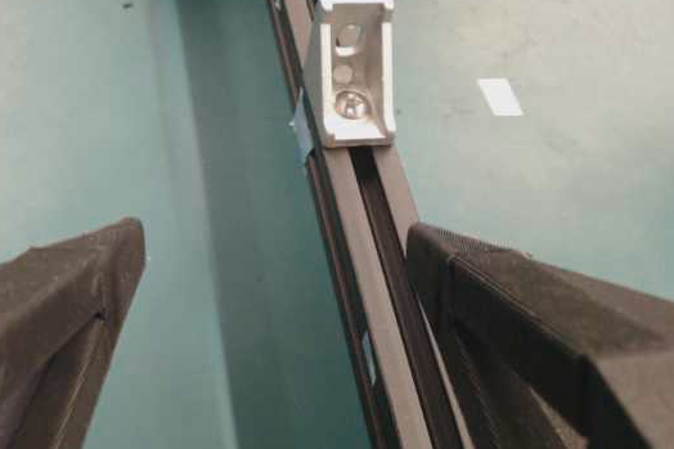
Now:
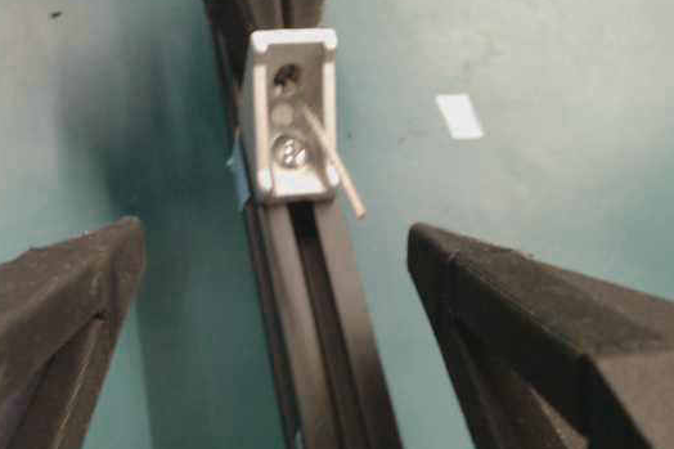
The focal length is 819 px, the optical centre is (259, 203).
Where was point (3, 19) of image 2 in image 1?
[80, 9]
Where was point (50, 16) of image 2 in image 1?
[123, 6]
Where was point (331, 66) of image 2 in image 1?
[389, 26]
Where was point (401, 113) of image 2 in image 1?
[446, 94]
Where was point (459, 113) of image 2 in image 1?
[499, 94]
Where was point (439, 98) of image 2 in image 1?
[480, 81]
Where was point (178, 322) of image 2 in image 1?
[245, 266]
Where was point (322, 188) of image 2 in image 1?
[381, 134]
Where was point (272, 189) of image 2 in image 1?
[334, 134]
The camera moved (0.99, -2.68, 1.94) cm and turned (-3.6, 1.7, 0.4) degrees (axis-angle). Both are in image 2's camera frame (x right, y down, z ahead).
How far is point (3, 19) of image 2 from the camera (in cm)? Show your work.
In image 1: (80, 9)
Lens distortion: small
With the camera's turn undone = (80, 9) rotated by (3.6, -1.7, -0.4) degrees = (49, -46)
Shift in y = -46 - 19 = -65 px
Pixels from centre = -46 - 203 = -249 px
Depth = (focal length * move down - pixels from centre * move ahead) / shift = (819 * (-2.68) - (-249) * 1.94) / (-65) = (-2194.92 - (-483.06)) / (-65) = -1711.86 / (-65) = 26.3 cm
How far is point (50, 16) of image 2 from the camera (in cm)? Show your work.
In image 1: (123, 6)
Lens distortion: small
With the camera's turn undone = (123, 6) rotated by (3.6, -1.7, -0.4) degrees = (94, -50)
Shift in y = -50 - 16 = -66 px
Pixels from centre = -50 - 203 = -253 px
Depth = (focal length * move down - pixels from centre * move ahead) / shift = (819 * (-2.68) - (-253) * 1.94) / (-66) = (-2194.92 - (-490.82)) / (-66) = -1704.1 / (-66) = 25.8 cm
